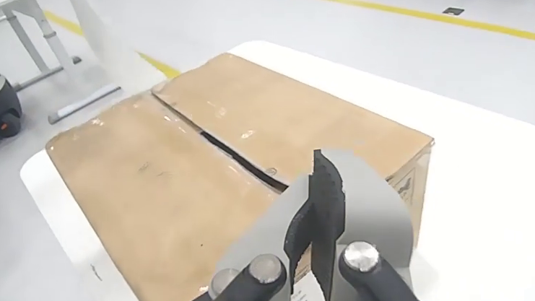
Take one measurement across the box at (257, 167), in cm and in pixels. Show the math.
Physical size ~ 26.0 cm
Opposite edges: (90, 222), (396, 122)
Size in the image = sqrt((396 - 90)**2 + (222 - 122)**2) = 322 px
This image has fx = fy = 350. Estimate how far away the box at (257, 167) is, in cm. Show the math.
Distance from the camera = focal length * physical size / size in the image = 350 * 26.0 / 322 = 28.3 cm
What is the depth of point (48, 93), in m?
2.097
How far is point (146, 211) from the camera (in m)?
0.265
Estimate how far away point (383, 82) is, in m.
0.655
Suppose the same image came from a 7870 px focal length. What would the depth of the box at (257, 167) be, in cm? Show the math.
Distance from the camera = focal length * physical size / size in the image = 7870 * 26.0 / 322 = 635.5 cm
